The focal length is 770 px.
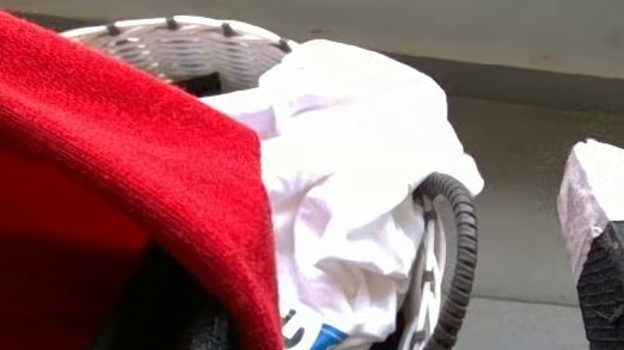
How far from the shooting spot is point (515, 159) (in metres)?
0.874

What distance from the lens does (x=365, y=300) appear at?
458 millimetres

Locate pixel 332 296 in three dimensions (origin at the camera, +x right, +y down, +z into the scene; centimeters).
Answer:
(1.3, 7.2, 45.8)

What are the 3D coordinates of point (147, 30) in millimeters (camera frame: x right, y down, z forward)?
(-112, -100, 540)

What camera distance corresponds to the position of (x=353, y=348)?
1.502 feet

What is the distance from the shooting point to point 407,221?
1.515ft

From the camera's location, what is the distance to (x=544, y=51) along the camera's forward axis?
0.816m

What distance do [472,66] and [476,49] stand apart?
0.031 meters

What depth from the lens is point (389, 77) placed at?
0.496m

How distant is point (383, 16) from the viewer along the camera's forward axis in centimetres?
78.8

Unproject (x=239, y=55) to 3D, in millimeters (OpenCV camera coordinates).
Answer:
(-50, -85, 554)

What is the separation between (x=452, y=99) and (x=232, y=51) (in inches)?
16.44

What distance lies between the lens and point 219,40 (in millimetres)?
544

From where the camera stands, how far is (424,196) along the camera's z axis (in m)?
0.471
